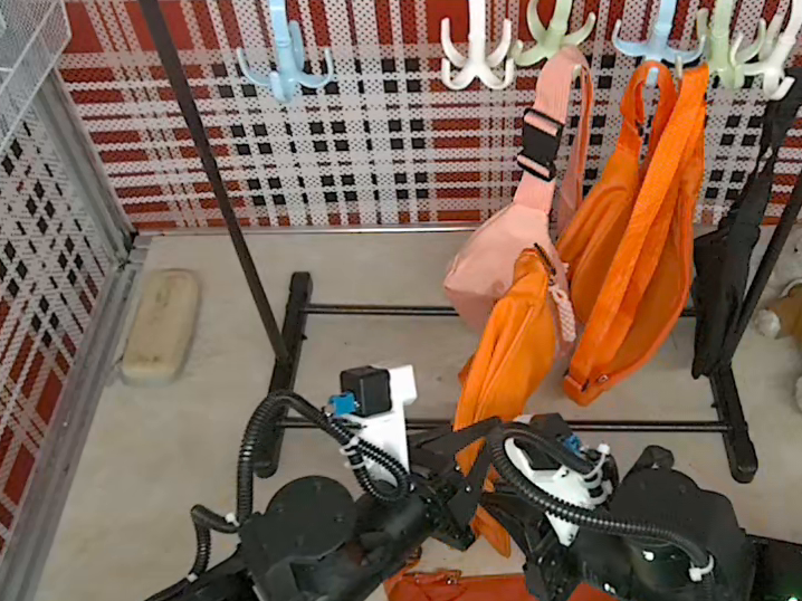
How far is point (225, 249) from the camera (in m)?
0.899
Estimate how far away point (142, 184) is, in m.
1.210
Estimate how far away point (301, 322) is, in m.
1.109
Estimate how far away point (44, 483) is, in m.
1.009
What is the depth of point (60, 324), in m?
1.119
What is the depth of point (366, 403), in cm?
57.4
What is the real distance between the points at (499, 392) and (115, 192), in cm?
82.0
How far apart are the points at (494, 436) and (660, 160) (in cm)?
31.1
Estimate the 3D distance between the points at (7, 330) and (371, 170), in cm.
52.4
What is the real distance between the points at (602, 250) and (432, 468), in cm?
37.6
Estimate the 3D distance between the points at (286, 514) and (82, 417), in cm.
66.6
